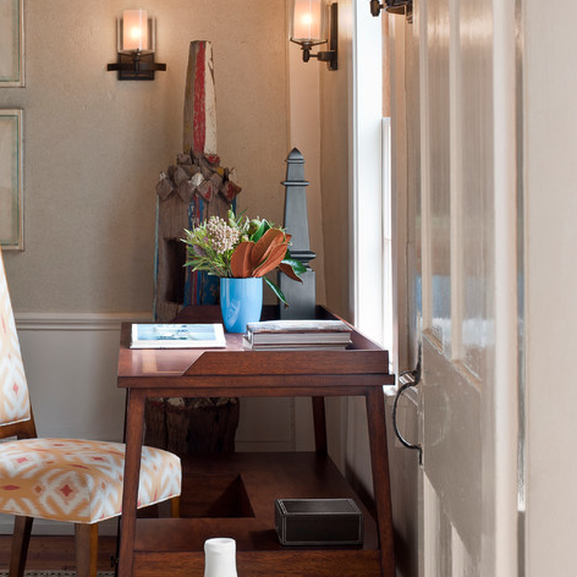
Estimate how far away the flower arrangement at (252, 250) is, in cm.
289.8
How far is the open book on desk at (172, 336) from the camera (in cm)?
269.5
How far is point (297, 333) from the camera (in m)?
2.467
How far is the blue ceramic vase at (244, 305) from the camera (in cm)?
287.1
